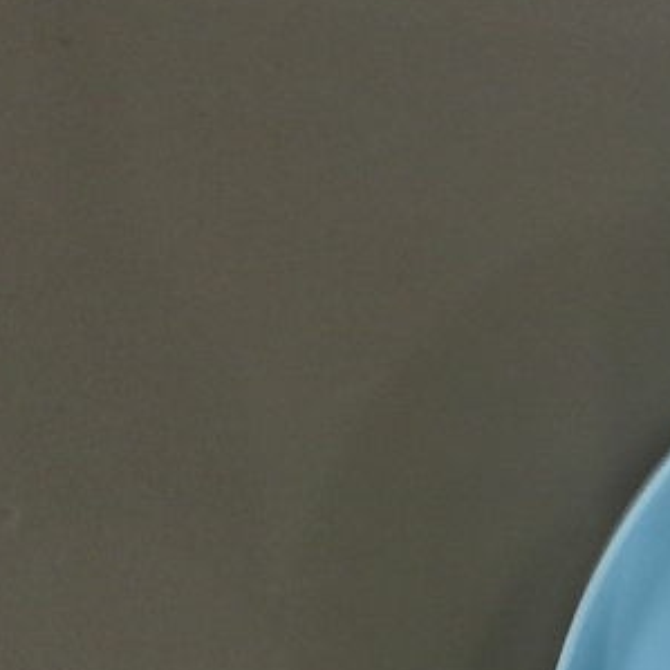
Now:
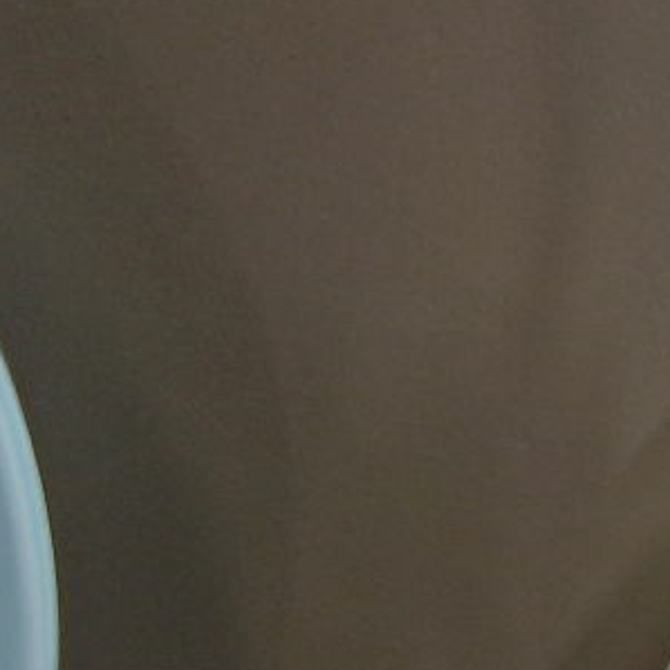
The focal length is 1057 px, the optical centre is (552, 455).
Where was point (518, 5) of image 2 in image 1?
out of view
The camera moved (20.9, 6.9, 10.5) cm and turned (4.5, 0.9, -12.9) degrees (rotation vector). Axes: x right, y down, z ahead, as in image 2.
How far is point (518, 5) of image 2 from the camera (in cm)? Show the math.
In image 1: out of view, so can't triangulate
Estimated depth ≈ 13.3 cm
